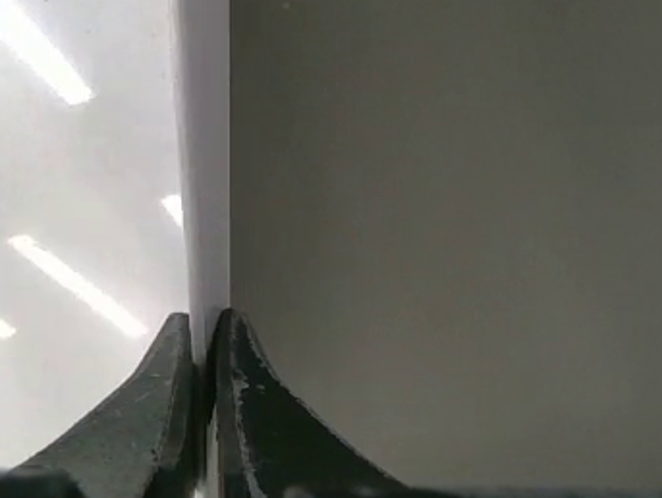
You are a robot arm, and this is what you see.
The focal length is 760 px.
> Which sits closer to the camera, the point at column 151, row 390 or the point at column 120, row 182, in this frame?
point at column 151, row 390
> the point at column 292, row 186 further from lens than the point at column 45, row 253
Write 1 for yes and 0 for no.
1
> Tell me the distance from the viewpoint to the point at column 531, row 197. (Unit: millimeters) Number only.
309
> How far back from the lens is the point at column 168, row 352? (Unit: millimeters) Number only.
115
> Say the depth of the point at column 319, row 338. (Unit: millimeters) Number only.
331
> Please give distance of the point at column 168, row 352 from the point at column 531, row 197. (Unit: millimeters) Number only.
223
